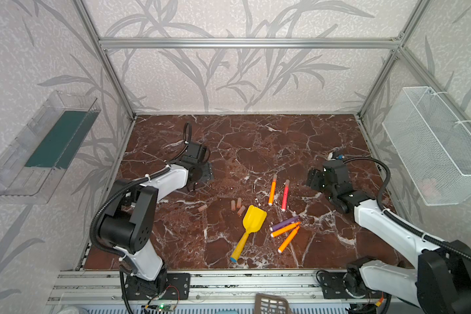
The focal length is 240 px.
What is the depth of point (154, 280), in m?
0.634
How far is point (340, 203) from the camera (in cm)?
63.9
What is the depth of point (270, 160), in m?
1.064
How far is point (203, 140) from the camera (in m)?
1.132
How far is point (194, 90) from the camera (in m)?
1.176
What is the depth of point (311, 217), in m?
0.900
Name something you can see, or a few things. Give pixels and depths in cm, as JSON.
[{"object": "aluminium mounting rail", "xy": [205, 285], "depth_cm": 76.8}, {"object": "yellow toy shovel", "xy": [254, 219], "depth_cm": 88.2}]
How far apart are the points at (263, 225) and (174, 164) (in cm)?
40.7
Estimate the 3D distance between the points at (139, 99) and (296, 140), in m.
0.798
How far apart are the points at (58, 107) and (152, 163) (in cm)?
40.3
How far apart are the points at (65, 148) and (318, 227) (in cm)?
83.4
